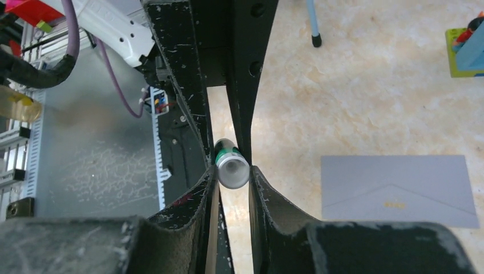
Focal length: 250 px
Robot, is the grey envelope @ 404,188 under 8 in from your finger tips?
No.
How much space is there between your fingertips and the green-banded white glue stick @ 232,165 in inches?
0.2
